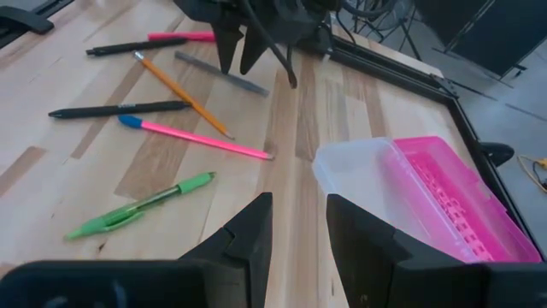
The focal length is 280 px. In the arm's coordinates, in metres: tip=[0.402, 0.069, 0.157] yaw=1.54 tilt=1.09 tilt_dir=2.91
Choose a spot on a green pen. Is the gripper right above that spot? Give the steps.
Green pen: at (124, 215)
Where the gripper would land: (214, 301)
Error right in the picture ≈ -0.090 m
Error up in the picture ≈ 0.061 m
Picture right, in the arm's axes = (cos(yaw), sin(yaw)) = (cos(1.54), sin(1.54)) = (0.031, 1.000)
Picture up, in the arm's axes = (-sin(yaw), cos(yaw)) = (-1.000, 0.031)
Move = error right × picture right + error up × picture up = -0.090 × (0.031, 1.000) + 0.061 × (-1.000, 0.031) = (-0.064, -0.088) m
Target = tip + move = (0.402, 0.069) + (-0.064, -0.088) = (0.338, -0.019) m
Length of the move = √((-0.064)² + (-0.088)²) = 0.109 m
Lined up (within 0.02 m)? 0.109 ≥ 0.02, so no
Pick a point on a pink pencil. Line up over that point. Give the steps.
Pink pencil: at (132, 121)
Where the gripper would land: (214, 301)
Error right in the picture ≈ -0.116 m
Error up in the picture ≈ 0.170 m
Picture right, in the arm's axes = (cos(yaw), sin(yaw)) = (cos(1.54), sin(1.54)) = (0.031, 1.000)
Picture up, in the arm's axes = (-sin(yaw), cos(yaw)) = (-1.000, 0.031)
Move = error right × picture right + error up × picture up = -0.116 × (0.031, 1.000) + 0.170 × (-1.000, 0.031) = (-0.174, -0.111) m
Target = tip + move = (0.402, 0.069) + (-0.174, -0.111) = (0.228, -0.042) m
Length of the move = √((-0.174)² + (-0.111)²) = 0.206 m
Lined up before the move (within 0.02 m)? 0.206 ≥ 0.02, so no
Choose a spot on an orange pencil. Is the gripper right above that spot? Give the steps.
Orange pencil: at (162, 76)
Where the gripper would land: (214, 301)
Error right in the picture ≈ -0.106 m
Error up in the picture ≈ 0.261 m
Picture right, in the arm's axes = (cos(yaw), sin(yaw)) = (cos(1.54), sin(1.54)) = (0.031, 1.000)
Picture up, in the arm's axes = (-sin(yaw), cos(yaw)) = (-1.000, 0.031)
Move = error right × picture right + error up × picture up = -0.106 × (0.031, 1.000) + 0.261 × (-1.000, 0.031) = (-0.264, -0.098) m
Target = tip + move = (0.402, 0.069) + (-0.264, -0.098) = (0.138, -0.029) m
Length of the move = √((-0.264)² + (-0.098)²) = 0.282 m
Lined up (within 0.02 m)? 0.282 ≥ 0.02, so no
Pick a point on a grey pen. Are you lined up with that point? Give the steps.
Grey pen: at (203, 65)
Where the gripper would land: (214, 301)
Error right in the picture ≈ -0.061 m
Error up in the picture ≈ 0.312 m
Picture right, in the arm's axes = (cos(yaw), sin(yaw)) = (cos(1.54), sin(1.54)) = (0.031, 1.000)
Picture up, in the arm's axes = (-sin(yaw), cos(yaw)) = (-1.000, 0.031)
Move = error right × picture right + error up × picture up = -0.061 × (0.031, 1.000) + 0.312 × (-1.000, 0.031) = (-0.314, -0.051) m
Target = tip + move = (0.402, 0.069) + (-0.314, -0.051) = (0.088, 0.018) m
Length of the move = √((-0.314)² + (-0.051)²) = 0.318 m
Lined up (within 0.02 m)? 0.318 ≥ 0.02, so no
